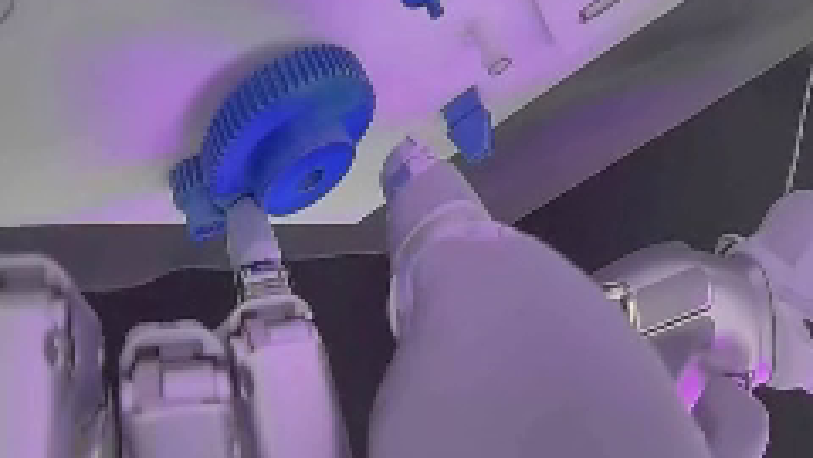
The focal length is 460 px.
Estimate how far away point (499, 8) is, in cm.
15.5
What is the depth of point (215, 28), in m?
0.109
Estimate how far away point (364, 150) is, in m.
0.221
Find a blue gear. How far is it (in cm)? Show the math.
Pixel: (289, 130)
Edges: (217, 204), (358, 62)
Span in pixels = √((358 - 217)² + (204 - 62)²) = 200 px
Actual span ≈ 6.0 cm
Depth = focal length · actual span / span in pixels = 460 · 6.0 / 200 = 13.8 cm
